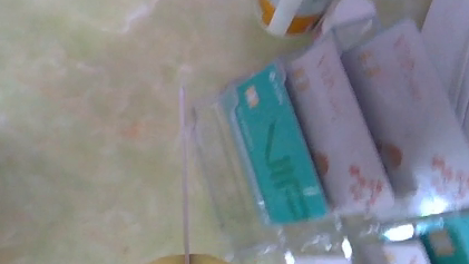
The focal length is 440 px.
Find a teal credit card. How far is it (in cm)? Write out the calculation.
Pixel: (273, 150)
Endpoints: (249, 78), (296, 221)
Apparent size = √((296 − 249)² + (221 − 78)²) = 151 px
Physical size ≈ 8.5 cm
Depth = focal length × physical size ÷ apparent size = 440 × 8.5 ÷ 151 = 24.8 cm
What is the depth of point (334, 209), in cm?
22.8
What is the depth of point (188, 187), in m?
0.29
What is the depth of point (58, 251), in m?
0.29
